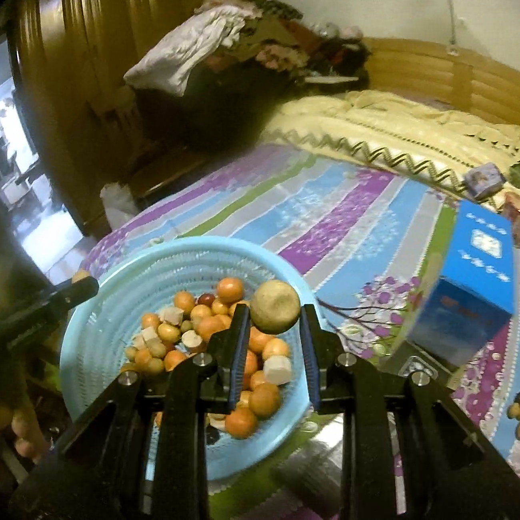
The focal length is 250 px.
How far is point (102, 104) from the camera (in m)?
0.928
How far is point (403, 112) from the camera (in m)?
0.913
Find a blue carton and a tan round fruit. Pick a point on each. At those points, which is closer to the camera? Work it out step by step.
Blue carton: pixel (467, 300), depth ≈ 15.3 cm
Tan round fruit: pixel (276, 307), depth ≈ 11.2 cm
Depths: 11.2 < 15.3
Closer to the camera: tan round fruit
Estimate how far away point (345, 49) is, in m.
1.137
